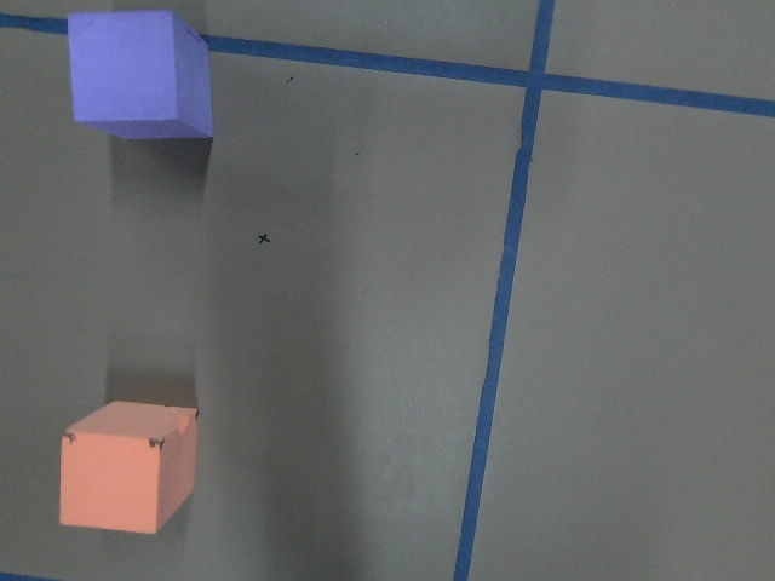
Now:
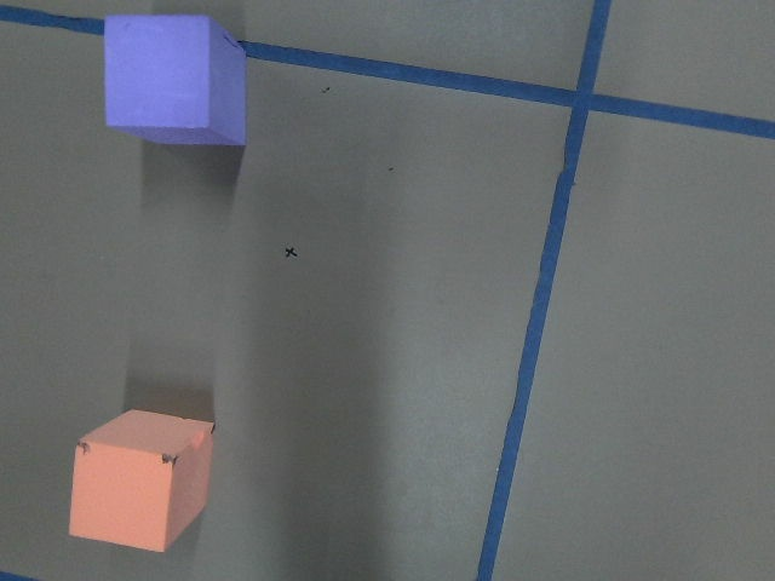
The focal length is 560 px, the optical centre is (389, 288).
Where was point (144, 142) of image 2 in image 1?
[112, 137]
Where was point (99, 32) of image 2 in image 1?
[62, 31]
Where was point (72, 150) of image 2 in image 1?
[40, 149]
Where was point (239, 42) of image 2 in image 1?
[201, 36]
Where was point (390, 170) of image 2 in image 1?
[356, 154]
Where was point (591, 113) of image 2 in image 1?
[544, 92]
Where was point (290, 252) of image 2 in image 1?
[263, 238]
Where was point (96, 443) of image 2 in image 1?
[81, 432]
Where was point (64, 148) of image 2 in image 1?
[33, 147]
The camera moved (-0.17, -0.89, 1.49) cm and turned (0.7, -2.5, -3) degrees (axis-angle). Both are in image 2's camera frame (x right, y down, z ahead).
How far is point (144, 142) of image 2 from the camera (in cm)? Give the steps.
Same point in image 1: (112, 137)
Lens distortion: small
With the camera's turn undone = (112, 137) rotated by (-0.7, 2.5, 3) degrees = (150, 134)
Disparity in y = 134 − 142 = -8 px, too small to triangulate
Depth by eye ≈ 36.9 cm
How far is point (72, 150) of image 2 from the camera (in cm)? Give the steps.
Same point in image 1: (40, 149)
Lens distortion: small
With the camera's turn undone = (40, 149) rotated by (-0.7, 2.5, 3) degrees = (81, 143)
Disparity in x = 81 − 72 = 9 px, too small to triangulate
Depth by eye ≈ 37.4 cm
